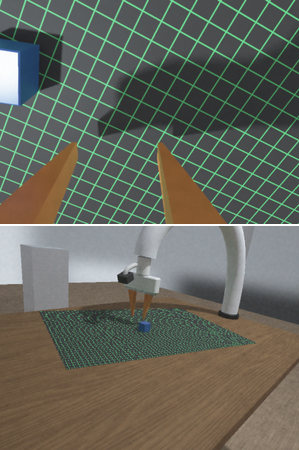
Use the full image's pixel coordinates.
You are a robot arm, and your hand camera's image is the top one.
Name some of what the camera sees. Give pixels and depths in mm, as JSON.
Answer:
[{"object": "cube", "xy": [0, 70], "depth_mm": 114}]

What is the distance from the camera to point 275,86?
153 millimetres

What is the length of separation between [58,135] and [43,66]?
0.04 m

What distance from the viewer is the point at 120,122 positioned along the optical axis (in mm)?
156

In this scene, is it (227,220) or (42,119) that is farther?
(227,220)

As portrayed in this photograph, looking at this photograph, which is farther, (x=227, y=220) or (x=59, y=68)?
(x=227, y=220)

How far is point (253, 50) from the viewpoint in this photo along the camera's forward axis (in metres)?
0.14

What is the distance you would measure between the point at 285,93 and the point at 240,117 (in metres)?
0.03

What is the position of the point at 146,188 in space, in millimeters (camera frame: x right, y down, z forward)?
(-2, 53, 175)

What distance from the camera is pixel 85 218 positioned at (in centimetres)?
18.1

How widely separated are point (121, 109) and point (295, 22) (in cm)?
10.6

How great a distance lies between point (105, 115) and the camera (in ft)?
0.50

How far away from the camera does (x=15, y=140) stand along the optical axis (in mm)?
156

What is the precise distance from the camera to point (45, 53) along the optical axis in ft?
0.45

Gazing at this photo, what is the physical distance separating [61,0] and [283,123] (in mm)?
146

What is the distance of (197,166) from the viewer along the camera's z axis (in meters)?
0.17

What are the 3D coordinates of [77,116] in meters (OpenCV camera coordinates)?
(-0.044, 0.003, 0.153)
